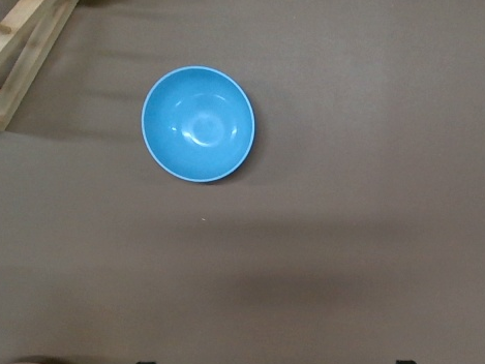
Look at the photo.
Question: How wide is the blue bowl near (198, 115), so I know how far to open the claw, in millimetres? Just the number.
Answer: 134

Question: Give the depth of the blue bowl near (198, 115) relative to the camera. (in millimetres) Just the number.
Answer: 513

